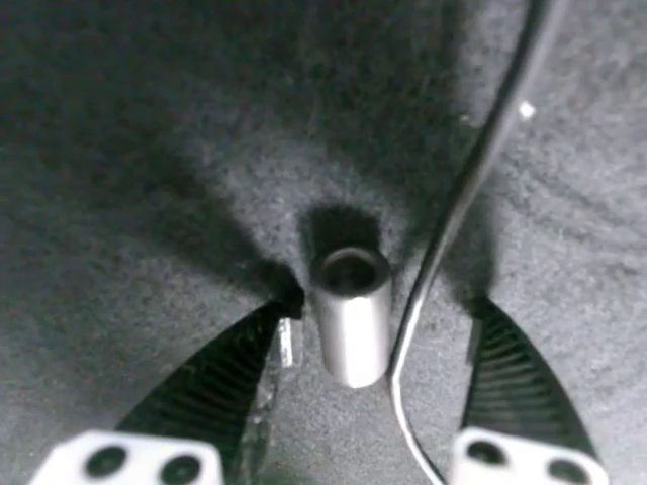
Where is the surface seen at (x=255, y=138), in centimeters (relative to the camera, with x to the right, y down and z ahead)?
(-1.5, -2.2, 10.5)

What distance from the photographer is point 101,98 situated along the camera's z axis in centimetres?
10.0

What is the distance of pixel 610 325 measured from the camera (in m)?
0.141

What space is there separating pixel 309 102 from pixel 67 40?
5.0cm

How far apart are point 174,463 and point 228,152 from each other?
2.57 inches

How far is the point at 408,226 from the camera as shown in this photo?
119 millimetres

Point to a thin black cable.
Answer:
(455,202)

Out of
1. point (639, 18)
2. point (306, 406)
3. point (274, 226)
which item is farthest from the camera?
point (306, 406)

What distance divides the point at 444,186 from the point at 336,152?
0.028m

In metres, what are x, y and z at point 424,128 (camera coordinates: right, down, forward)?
(0.023, -0.023, 0.101)

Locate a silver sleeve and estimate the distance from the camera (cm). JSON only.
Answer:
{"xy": [351, 314], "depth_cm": 10.9}

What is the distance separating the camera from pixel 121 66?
0.313 ft

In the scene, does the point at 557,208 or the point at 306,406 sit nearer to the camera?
the point at 557,208

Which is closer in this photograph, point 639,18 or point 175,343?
point 639,18

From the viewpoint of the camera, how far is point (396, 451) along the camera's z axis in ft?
0.660

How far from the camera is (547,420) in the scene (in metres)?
0.085

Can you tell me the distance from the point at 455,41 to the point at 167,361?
0.137 m

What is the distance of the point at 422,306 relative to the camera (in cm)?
13.7

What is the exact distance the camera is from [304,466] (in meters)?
0.214
